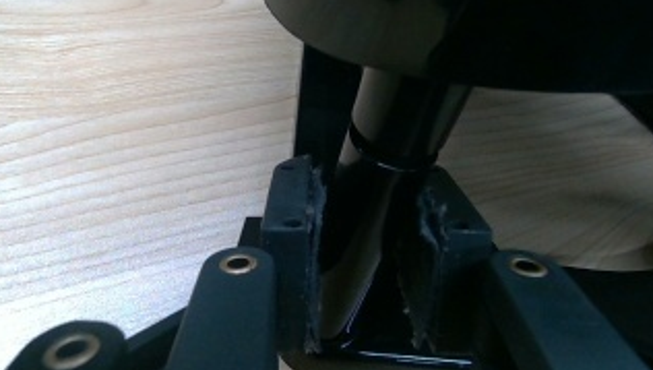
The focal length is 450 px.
The picture puts the glossy black post seen at x=364, y=222 at a depth of 8.8 centimeters.
In this image, the depth of the point at x=120, y=234 is roughly 14.0 centimeters.
From the camera's viewpoint, the farther of the point at x=176, y=251 and the point at x=608, y=174 is the point at x=608, y=174.
The camera depth at the point at x=189, y=178 is 16.1 centimeters.
Of the point at x=5, y=25 and the point at x=296, y=300, the shallower in depth is the point at x=296, y=300.
The distance between the lens and the point at x=424, y=83 is 7.1 centimeters.
The 3D distance between the glossy black post seen at x=364, y=222 and the point at x=296, y=300 comes to 2.1 centimeters.
